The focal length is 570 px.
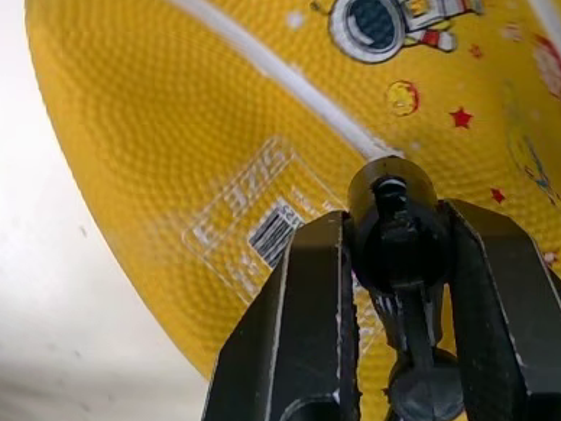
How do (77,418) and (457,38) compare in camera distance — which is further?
(77,418)

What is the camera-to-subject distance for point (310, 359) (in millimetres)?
65

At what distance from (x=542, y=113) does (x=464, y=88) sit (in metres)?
0.02

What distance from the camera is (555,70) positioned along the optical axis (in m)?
0.09

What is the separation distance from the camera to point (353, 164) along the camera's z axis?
0.420ft

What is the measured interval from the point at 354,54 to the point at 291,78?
0.050ft

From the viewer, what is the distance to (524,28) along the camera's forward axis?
0.299 ft

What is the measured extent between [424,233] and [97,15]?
0.08m

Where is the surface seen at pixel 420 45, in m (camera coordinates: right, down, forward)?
(0.029, -0.034, 0.114)

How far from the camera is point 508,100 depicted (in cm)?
10.5

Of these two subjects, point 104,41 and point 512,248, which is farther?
point 104,41

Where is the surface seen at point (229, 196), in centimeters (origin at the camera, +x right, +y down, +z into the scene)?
(-1.1, -0.3, 13.0)

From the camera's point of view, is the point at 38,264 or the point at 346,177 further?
the point at 38,264

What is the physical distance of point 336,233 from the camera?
9.1 centimetres

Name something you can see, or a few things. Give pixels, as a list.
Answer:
- needle (395, 227)

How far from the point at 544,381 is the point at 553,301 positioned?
0.041ft

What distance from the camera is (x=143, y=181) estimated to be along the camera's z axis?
4.98 inches

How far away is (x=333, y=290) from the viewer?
0.243ft
